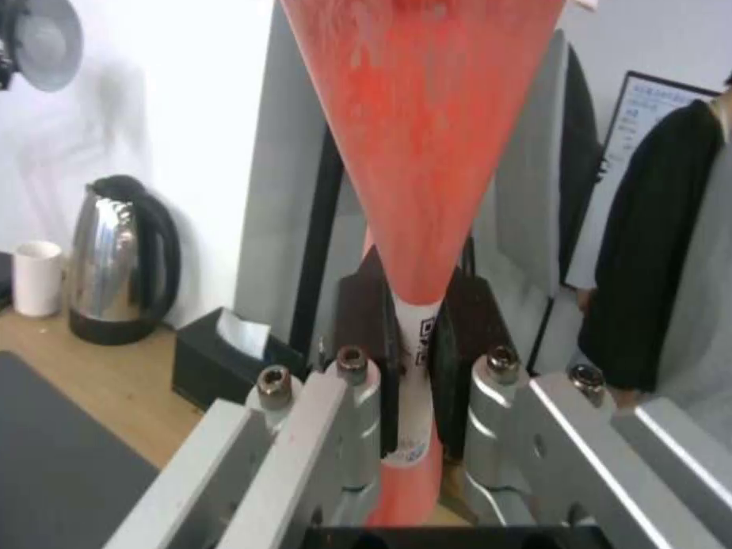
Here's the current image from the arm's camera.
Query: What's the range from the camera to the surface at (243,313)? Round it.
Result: Close to 82 centimetres.
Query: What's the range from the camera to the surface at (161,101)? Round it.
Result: Close to 77 centimetres.
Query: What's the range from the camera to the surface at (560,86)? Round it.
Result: Close to 120 centimetres.
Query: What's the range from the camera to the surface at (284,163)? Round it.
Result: Close to 78 centimetres.
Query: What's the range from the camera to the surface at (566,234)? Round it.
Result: Close to 143 centimetres.
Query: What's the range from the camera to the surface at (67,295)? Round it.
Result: Close to 82 centimetres.
